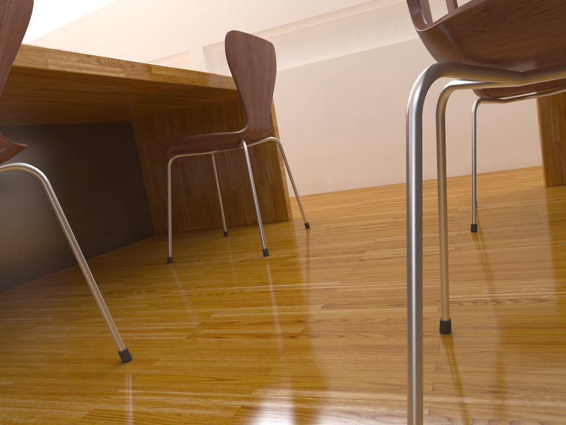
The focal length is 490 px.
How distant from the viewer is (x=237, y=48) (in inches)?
59.0

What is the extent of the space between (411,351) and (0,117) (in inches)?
62.0

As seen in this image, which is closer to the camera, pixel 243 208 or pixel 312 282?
pixel 312 282

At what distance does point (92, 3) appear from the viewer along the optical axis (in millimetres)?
3596

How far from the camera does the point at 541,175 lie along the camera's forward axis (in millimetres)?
2248

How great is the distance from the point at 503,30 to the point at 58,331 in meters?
1.07

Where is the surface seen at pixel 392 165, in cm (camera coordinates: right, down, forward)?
(65, -28, 290)

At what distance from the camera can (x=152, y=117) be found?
2.27 metres

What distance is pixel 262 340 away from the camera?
0.85 m

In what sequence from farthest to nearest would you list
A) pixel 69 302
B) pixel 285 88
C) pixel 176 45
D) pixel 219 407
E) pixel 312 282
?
1. pixel 176 45
2. pixel 285 88
3. pixel 69 302
4. pixel 312 282
5. pixel 219 407

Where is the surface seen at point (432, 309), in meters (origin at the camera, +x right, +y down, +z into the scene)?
(0.26, 0.17, 0.86)

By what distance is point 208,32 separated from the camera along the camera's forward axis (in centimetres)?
317

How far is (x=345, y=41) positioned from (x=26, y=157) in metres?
2.05

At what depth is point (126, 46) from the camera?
134 inches

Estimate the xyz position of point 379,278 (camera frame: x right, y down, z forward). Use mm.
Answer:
(215, 146, 1093)

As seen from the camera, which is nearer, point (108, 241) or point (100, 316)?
point (100, 316)

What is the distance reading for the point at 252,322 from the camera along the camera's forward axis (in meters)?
0.94

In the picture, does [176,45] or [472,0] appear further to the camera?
[176,45]

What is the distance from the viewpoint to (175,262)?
1.66m

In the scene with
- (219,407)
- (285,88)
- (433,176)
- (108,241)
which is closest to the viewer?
(219,407)

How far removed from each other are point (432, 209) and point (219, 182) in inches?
37.7

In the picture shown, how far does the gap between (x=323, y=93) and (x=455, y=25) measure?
269cm

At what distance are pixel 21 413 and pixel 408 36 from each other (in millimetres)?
2840
